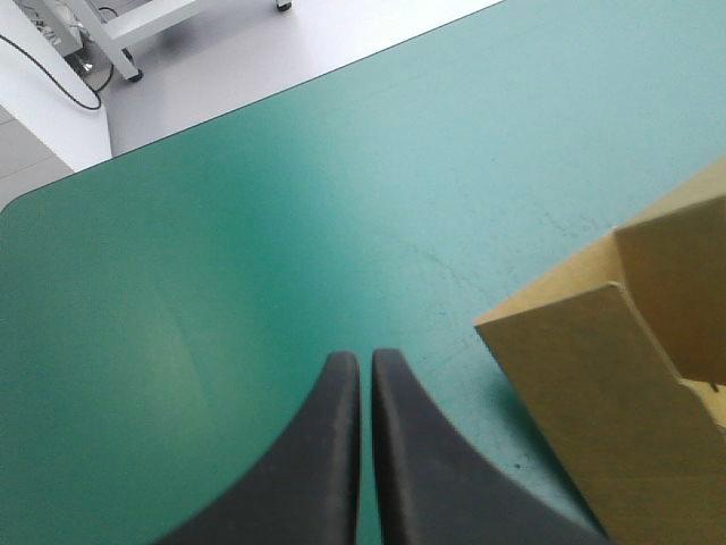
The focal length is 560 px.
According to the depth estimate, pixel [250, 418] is 17.4 in from the camera.
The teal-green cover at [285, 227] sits 20.6 in from the camera.
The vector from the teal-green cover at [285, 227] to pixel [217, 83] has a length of 51.3 in.
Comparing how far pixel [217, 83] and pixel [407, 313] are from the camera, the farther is pixel [217, 83].
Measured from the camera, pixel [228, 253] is 20.5 in away.
